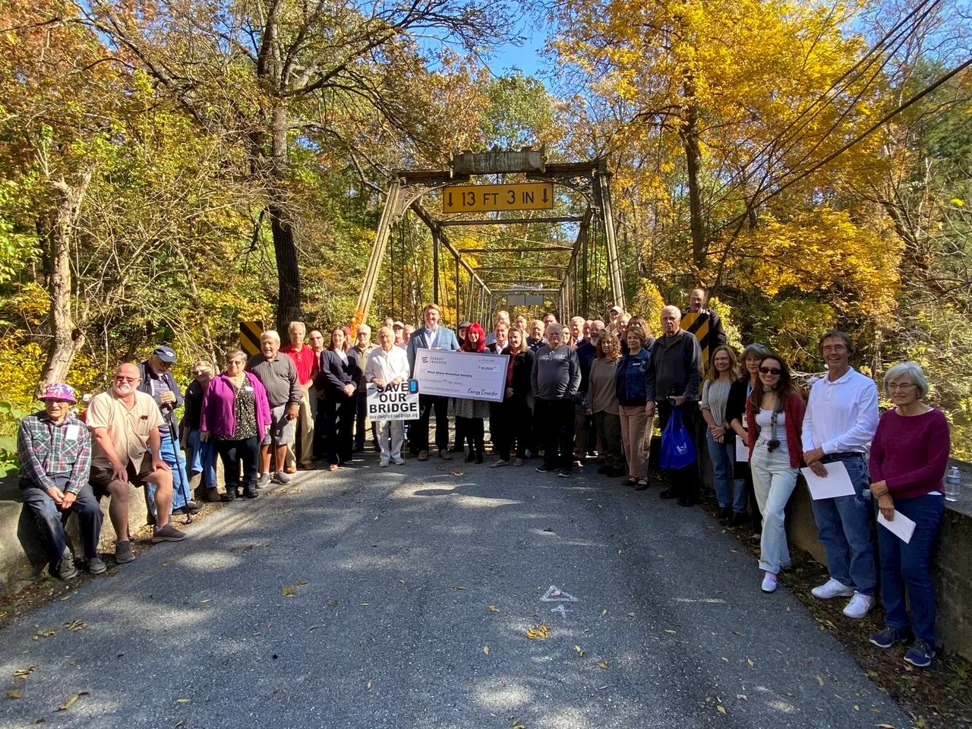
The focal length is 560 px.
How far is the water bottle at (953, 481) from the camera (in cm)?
309.0
